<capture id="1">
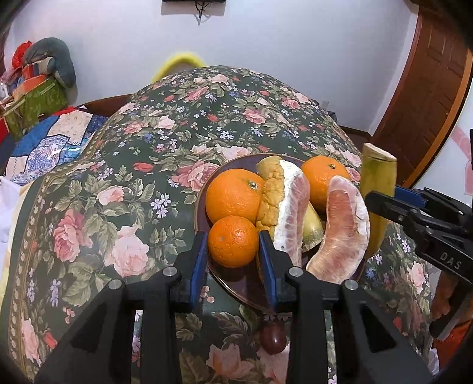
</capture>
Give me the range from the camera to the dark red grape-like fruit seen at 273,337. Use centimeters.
10.6 centimetres

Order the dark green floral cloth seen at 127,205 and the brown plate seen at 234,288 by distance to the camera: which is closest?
the brown plate

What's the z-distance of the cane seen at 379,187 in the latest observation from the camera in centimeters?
12.9 centimetres

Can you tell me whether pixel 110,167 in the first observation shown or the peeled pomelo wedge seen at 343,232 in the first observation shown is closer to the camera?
the peeled pomelo wedge seen at 343,232 in the first observation shown

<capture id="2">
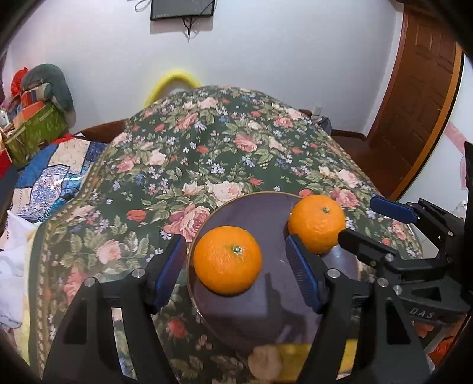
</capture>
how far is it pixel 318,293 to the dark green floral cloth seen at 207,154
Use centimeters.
31.0 centimetres

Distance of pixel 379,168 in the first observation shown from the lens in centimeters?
12.4 centimetres

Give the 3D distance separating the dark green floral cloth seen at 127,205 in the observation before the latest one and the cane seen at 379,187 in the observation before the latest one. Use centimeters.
23.8 centimetres

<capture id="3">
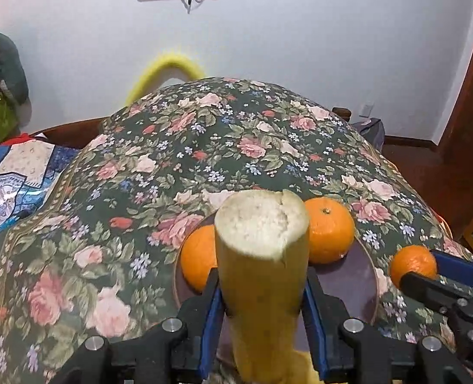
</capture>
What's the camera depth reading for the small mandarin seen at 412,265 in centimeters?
14.4 centimetres

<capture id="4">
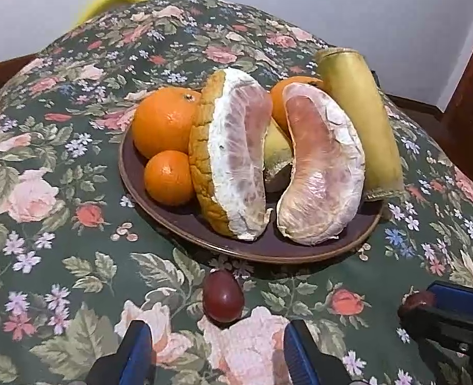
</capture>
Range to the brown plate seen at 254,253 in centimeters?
16.5 centimetres

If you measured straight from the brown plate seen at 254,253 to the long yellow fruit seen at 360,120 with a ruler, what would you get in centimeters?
11.1 centimetres

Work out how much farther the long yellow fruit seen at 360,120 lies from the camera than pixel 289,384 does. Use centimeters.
7.4 centimetres

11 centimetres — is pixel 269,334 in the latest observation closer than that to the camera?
nope

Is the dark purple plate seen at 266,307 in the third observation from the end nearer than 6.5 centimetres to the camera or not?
nope

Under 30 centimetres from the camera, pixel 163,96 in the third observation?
nope

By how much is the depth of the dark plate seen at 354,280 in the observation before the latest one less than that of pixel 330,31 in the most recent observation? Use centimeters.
125.6 centimetres

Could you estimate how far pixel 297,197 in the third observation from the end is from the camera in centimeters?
22.6 centimetres

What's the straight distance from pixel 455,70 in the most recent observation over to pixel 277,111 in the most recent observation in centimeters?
232.9 centimetres

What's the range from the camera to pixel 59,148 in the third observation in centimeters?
74.5 centimetres

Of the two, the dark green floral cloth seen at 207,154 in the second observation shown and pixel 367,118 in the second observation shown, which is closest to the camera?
the dark green floral cloth seen at 207,154 in the second observation shown

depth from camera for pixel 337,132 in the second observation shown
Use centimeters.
175.9 centimetres

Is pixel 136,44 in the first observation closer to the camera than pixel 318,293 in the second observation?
nope

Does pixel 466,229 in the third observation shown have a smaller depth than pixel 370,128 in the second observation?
yep

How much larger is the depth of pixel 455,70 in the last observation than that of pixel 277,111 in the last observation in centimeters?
152.7 centimetres

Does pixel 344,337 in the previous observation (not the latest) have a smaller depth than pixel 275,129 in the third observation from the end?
yep

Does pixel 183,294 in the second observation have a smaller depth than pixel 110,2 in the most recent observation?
yep

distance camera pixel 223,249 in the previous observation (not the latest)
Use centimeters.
8.2 centimetres

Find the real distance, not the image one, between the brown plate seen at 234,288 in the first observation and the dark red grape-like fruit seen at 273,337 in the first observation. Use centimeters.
5.2 centimetres

